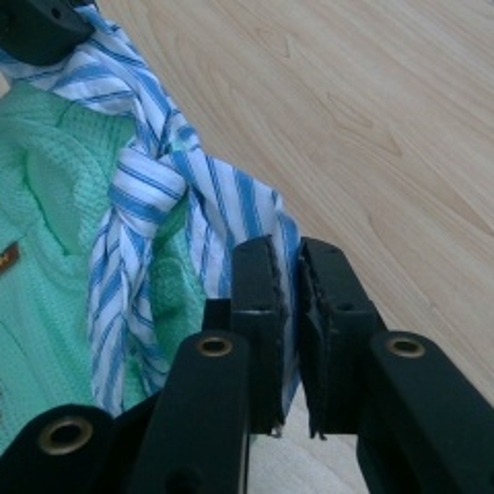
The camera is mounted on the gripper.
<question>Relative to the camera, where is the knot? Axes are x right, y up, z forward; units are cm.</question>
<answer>[-2.1, 1.3, 10.0]</answer>
